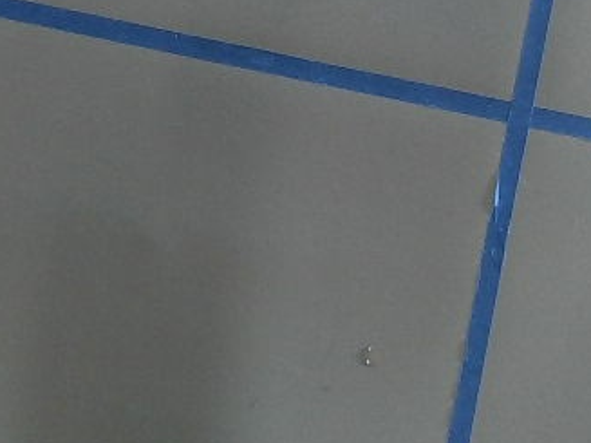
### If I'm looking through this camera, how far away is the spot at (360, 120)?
0.38 m

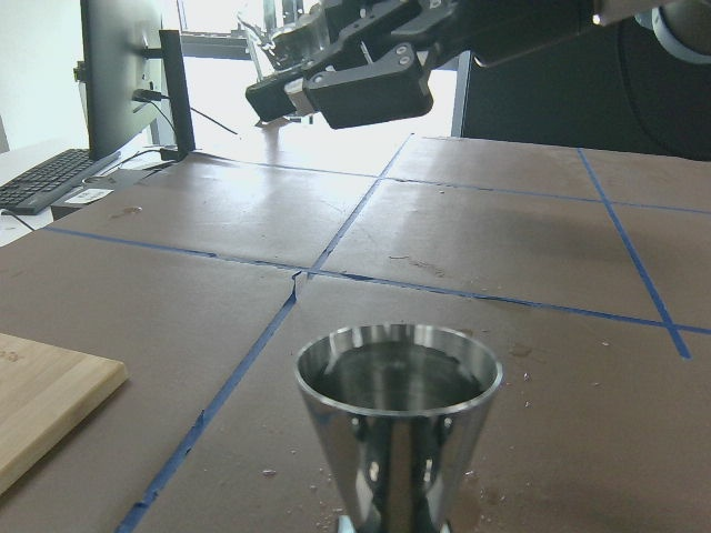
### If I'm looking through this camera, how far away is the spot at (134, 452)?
0.37 m

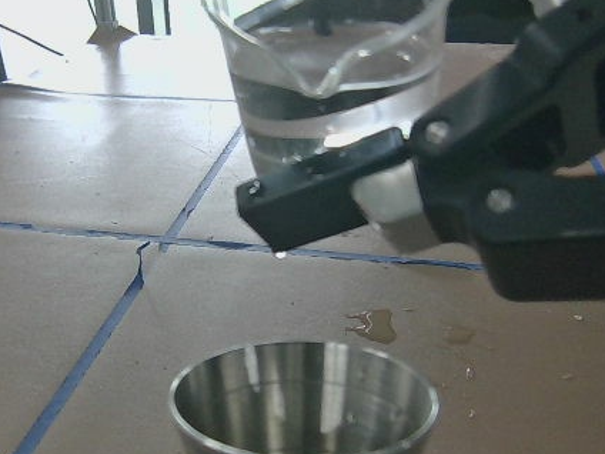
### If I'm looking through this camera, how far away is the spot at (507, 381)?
0.42 m

